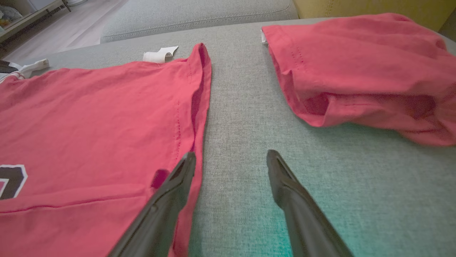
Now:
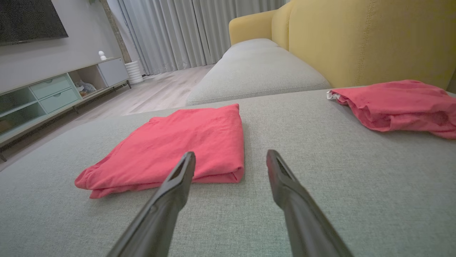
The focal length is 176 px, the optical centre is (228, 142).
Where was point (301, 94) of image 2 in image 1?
[233, 30]
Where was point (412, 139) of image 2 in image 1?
[360, 142]
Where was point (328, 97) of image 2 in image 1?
[263, 39]
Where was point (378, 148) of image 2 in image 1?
[293, 162]
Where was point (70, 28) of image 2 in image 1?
out of view
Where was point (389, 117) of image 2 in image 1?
[329, 98]
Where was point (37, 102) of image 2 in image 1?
out of view
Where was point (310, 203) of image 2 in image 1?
on the gripper
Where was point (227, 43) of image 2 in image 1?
out of view
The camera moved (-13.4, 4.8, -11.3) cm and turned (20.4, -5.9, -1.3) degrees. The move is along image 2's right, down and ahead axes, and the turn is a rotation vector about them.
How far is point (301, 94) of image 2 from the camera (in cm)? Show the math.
Same point in image 1: (233, 30)
Lens distortion: small
Without the rotation = (233, 30) rotated by (-20.4, 5.9, 1.3) degrees = (251, 104)
Shift in x = 251 - 301 = -50 px
Pixels from centre = 251 - 228 = 23 px
Depth = (focal length × move right - pixels from centre × move ahead) / shift = (176 × (-13.4) - 23 × (-11.3)) / (-50) = (-2358.4 - (-259.9)) / (-50) = -2098.5 / (-50) = 42.0 cm
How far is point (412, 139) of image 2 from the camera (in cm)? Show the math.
Same point in image 1: (360, 142)
Lens distortion: too large to triangulate
Depth by eye ≈ 21.9 cm
